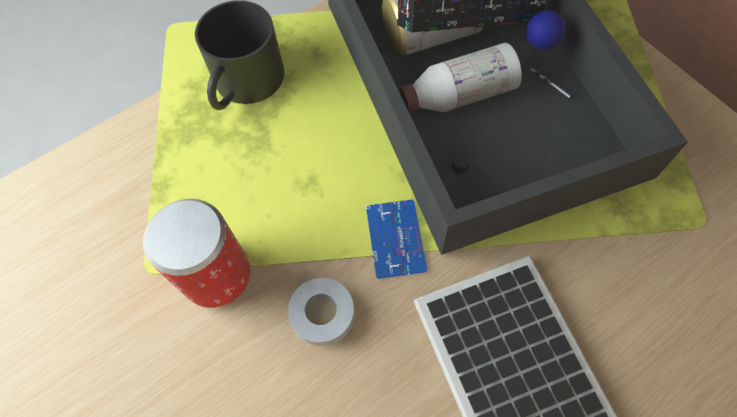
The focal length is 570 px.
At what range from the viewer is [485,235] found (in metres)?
0.604

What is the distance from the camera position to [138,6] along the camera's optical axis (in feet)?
5.227

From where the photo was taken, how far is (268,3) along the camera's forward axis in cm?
158.3

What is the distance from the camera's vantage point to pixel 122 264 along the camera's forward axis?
61.6 centimetres

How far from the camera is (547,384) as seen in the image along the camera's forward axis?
1.760 feet

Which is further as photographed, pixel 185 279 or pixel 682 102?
pixel 682 102

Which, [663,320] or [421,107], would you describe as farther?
[421,107]

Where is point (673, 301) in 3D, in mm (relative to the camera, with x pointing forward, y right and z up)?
(581, 310, -94)

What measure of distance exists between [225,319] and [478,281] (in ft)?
0.856

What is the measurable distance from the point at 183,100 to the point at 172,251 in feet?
0.895

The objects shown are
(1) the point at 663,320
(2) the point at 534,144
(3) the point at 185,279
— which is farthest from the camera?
(2) the point at 534,144

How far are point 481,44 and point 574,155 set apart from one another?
0.189 m

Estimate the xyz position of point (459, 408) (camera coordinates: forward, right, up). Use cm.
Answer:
(54.0, 8.6, -18.9)

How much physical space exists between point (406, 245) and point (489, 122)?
18.5 centimetres

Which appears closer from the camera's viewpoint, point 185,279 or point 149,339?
point 185,279

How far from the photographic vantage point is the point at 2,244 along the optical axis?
24.81 inches

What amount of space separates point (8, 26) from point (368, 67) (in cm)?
139.9

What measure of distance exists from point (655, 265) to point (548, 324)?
14.1cm

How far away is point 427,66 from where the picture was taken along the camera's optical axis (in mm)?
713

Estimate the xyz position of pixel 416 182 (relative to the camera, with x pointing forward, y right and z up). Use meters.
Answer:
(0.607, 0.051, 0.027)

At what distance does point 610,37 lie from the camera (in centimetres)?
63.2

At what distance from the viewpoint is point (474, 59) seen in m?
0.647

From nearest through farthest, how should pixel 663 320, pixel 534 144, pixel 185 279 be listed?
pixel 185 279 < pixel 663 320 < pixel 534 144
